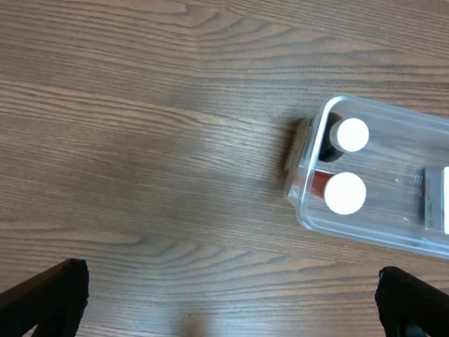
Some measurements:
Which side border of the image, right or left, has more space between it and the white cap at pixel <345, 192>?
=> left
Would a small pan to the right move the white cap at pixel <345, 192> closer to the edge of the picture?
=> no
